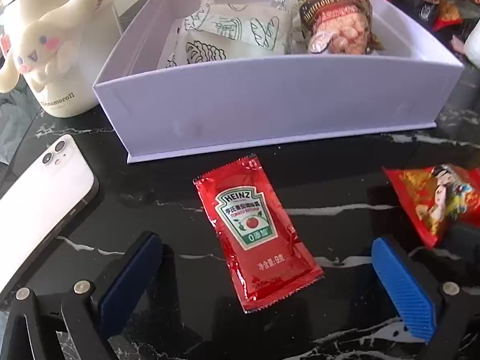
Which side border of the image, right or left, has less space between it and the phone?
left
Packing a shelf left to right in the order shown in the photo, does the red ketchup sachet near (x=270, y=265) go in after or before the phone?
after
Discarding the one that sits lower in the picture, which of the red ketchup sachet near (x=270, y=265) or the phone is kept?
the phone
